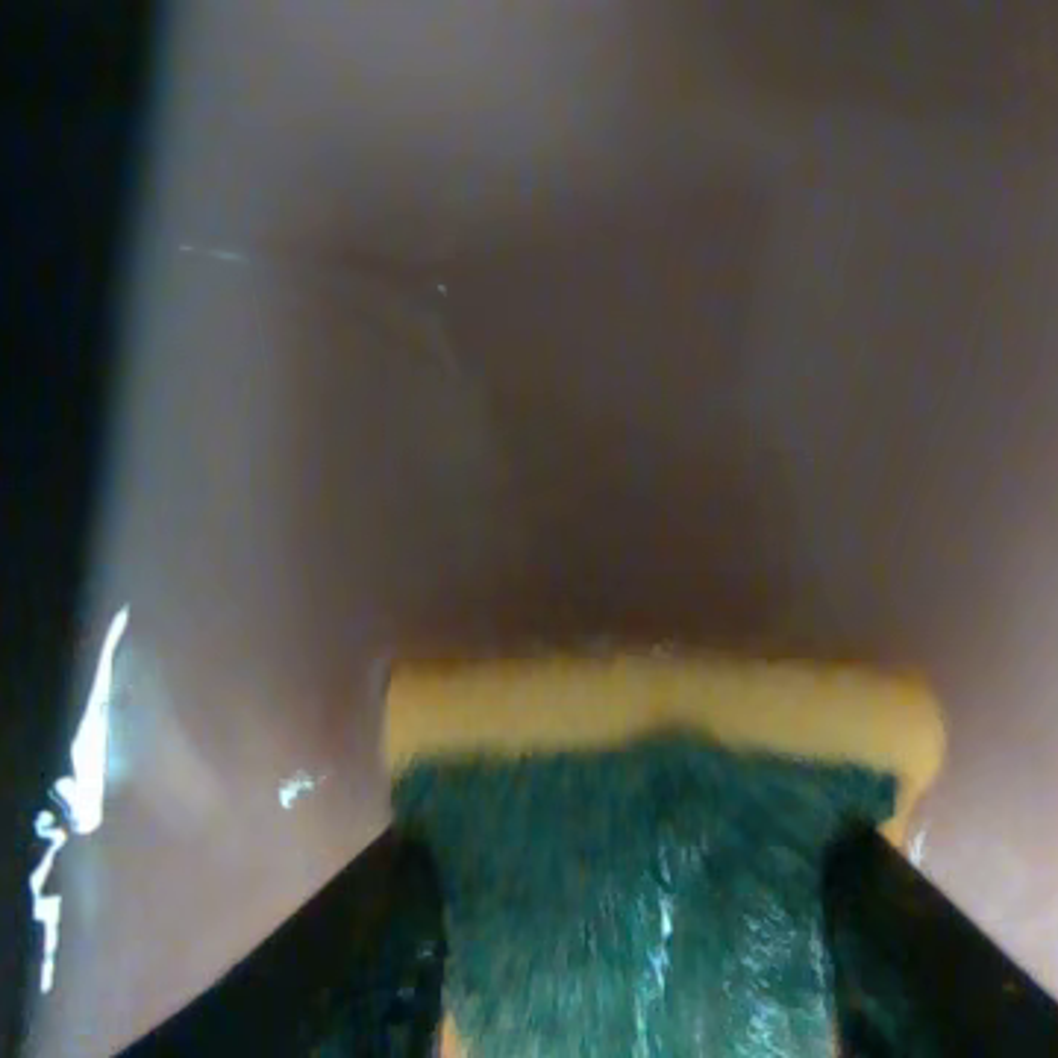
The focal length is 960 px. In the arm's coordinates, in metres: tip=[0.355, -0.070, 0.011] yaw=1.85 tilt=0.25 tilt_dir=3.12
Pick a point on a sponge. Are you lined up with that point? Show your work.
Sponge: at (656, 709)
Where the gripper would land: (621, 867)
Offset right in the picture: about 0.002 m
Offset up in the picture: about 0.019 m
Picture right, in the arm's axes = (cos(yaw), sin(yaw)) = (cos(1.85), sin(1.85)) = (-0.276, 0.961)
Picture up, in the arm's axes = (-sin(yaw), cos(yaw)) = (-0.961, -0.276)
Move = offset right * picture right + offset up * picture up = 0.002 * (-0.276, 0.961) + 0.019 * (-0.961, -0.276) = (-0.019, -0.003) m
Target = tip + move = (0.355, -0.070) + (-0.019, -0.003) = (0.336, -0.073) m
Length of the move = sqrt((-0.019)^2 + (-0.003)^2) = 0.019 m
Lined up (within 0.02 m)? 0.019 < 0.02, so yes
